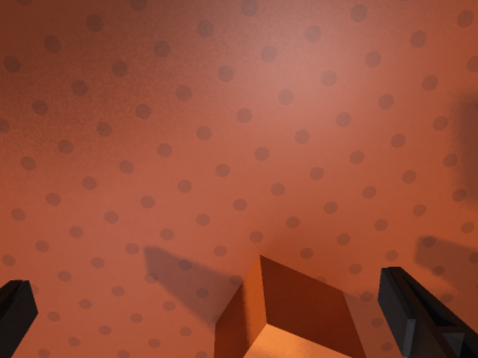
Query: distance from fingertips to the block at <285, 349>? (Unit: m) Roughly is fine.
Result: ~0.03 m.
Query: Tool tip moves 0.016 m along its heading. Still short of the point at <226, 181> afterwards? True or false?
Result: True.
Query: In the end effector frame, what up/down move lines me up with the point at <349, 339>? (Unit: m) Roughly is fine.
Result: Down by 0.03 m.
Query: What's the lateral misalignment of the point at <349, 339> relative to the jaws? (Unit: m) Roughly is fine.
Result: Right by 0.04 m.
